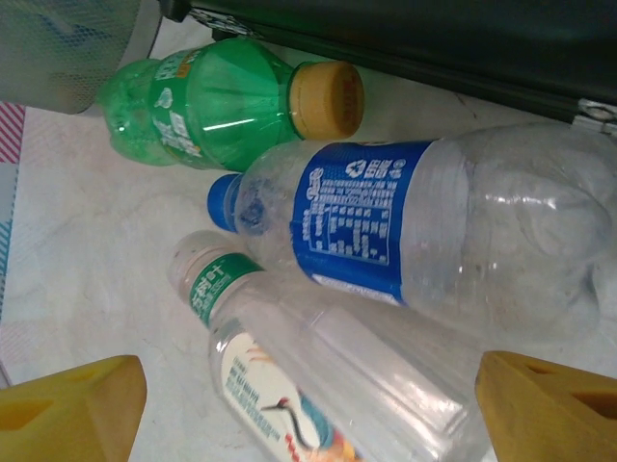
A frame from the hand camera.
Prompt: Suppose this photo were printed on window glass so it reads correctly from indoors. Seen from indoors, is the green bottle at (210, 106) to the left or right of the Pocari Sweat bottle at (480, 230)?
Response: Left.

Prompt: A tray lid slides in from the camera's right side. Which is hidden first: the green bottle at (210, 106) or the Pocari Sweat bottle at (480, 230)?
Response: The Pocari Sweat bottle.

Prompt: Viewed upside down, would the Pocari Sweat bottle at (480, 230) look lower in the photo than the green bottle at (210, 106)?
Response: No.

